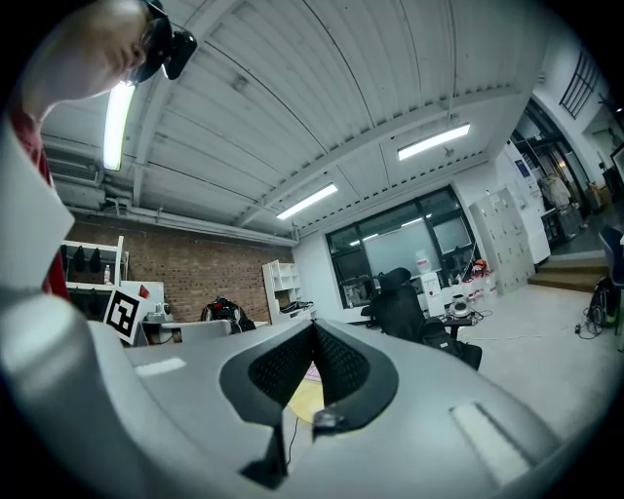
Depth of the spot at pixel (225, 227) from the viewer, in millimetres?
2460 mm.
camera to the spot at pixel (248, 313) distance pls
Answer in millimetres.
2691 mm.
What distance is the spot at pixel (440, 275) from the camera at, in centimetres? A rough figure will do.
267 cm.
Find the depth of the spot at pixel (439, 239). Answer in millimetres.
2772 mm.
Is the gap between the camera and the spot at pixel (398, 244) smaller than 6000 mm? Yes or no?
Yes.
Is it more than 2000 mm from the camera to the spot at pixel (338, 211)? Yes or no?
Yes.
